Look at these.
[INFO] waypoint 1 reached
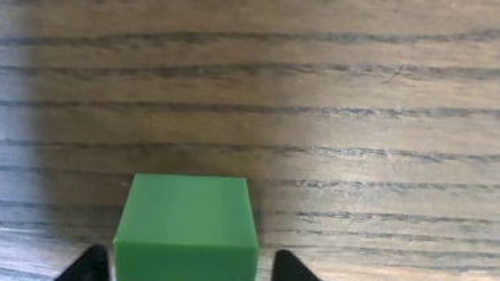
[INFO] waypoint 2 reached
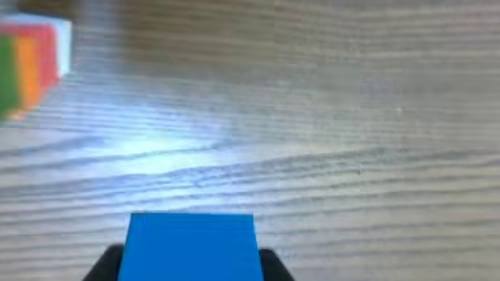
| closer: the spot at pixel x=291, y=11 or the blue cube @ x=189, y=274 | The blue cube @ x=189, y=274. |
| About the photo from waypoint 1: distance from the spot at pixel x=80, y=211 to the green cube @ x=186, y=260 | 41 mm. |
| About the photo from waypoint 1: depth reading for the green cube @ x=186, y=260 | 80 mm. |
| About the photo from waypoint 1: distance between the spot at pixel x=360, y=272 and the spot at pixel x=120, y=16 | 90 mm. |
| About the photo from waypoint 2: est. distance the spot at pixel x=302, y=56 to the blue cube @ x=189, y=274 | 173 mm. |
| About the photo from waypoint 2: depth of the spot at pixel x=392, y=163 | 258 mm. |
